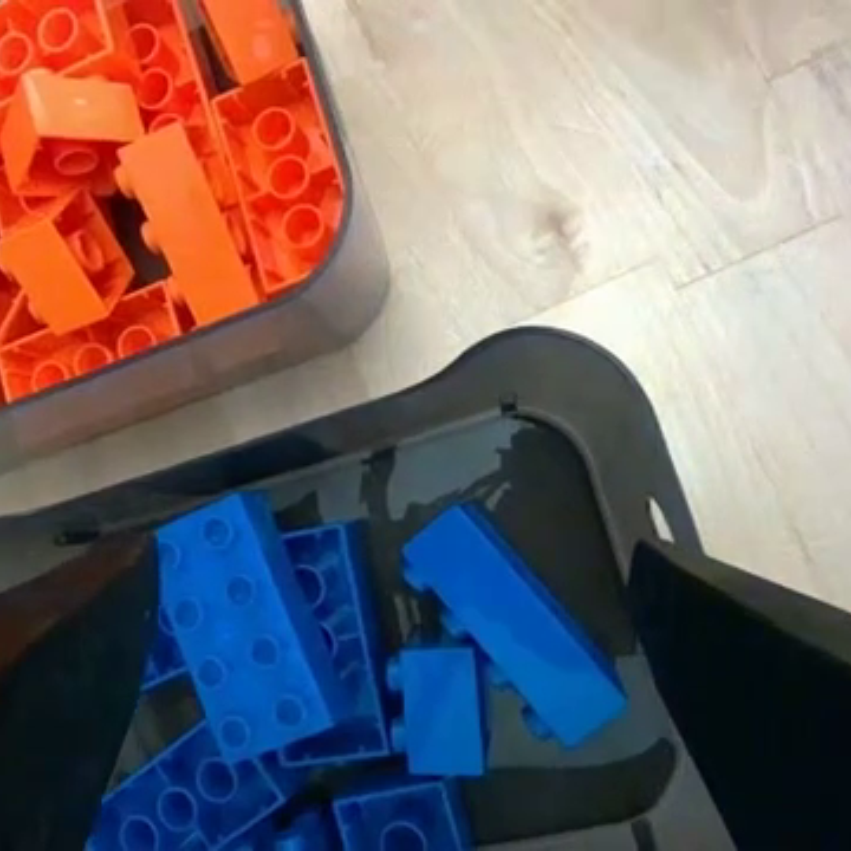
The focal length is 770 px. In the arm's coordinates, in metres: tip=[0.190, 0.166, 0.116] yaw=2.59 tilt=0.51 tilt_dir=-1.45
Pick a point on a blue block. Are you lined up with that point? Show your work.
Blue block: pixel (462, 566)
Spot straight below the gripper: (509, 506)
Gap right in the image ~ -0.008 m
Gap up in the image ~ -0.013 m
Image right, in the arm's axes = (cos(yaw), sin(yaw)) = (cos(2.59), sin(2.59)) = (-0.852, 0.524)
Image up, in the arm's axes = (-sin(yaw), cos(yaw)) = (-0.524, -0.852)
Move = gap right * image right + gap up * image up = -0.008 * (-0.852, 0.524) + (-0.013) * (-0.524, -0.852) = (0.014, 0.007) m
New position = tip + move = (0.190, 0.166) + (0.014, 0.007) = (0.204, 0.173) m
Length of the move = sqrt(0.014**2 + 0.007**2) = 0.016 m
Lined up (within 0.02 m)? 0.016 < 0.02, so yes
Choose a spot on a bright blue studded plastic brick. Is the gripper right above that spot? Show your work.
Bright blue studded plastic brick: pixel (440, 736)
Spot straight below the gripper: (509, 506)
Gap right in the image ~ -0.014 m
Gap up in the image ~ -0.057 m
Image right, in the arm's axes = (cos(yaw), sin(yaw)) = (cos(2.59), sin(2.59)) = (-0.852, 0.524)
Image up, in the arm's axes = (-sin(yaw), cos(yaw)) = (-0.524, -0.852)
Move = gap right * image right + gap up * image up = -0.014 * (-0.852, 0.524) + (-0.057) * (-0.524, -0.852) = (0.042, 0.041) m
New position = tip + move = (0.190, 0.166) + (0.042, 0.041) = (0.232, 0.207) m
Length of the move = sqrt(0.042**2 + 0.041**2) = 0.059 m
Lined up (within 0.02 m)? 0.059 >= 0.02, so no
